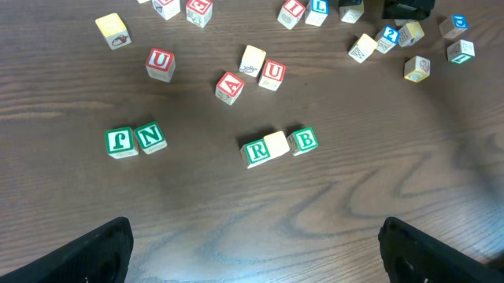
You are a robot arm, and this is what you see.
If the items were listed from top to bottom as they appear in the image, would the green cube located at (150, 134) come after the red-faced cube located at (160, 65)?
Yes
If a horizontal line swept down the image from its top edge, which would it touch first, the green cube located at (150, 134) or the red-faced cube located at (160, 65)?
The red-faced cube
Would turning the camera to the right make the green cube located at (150, 134) drift toward the edge of the frame?
Yes
Does the left half of the photo contain more or less of the green cube located at (150, 134) than the right half?
More
